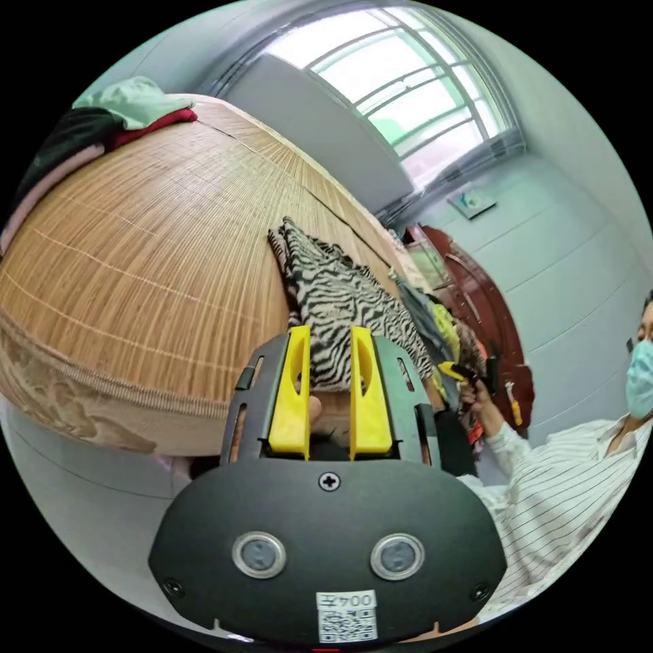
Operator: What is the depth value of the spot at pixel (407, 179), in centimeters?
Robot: That's 209.5 centimeters.
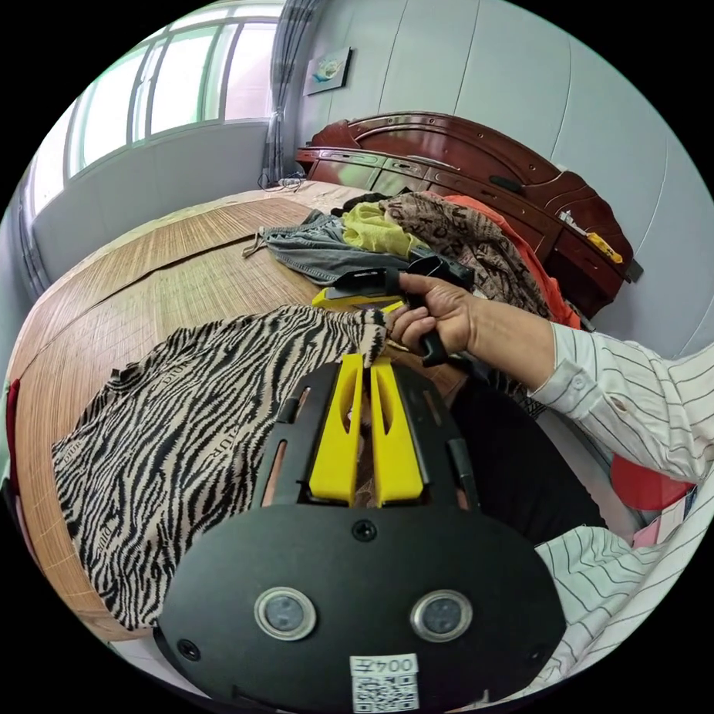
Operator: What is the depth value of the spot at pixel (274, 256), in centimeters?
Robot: That's 61.3 centimeters.
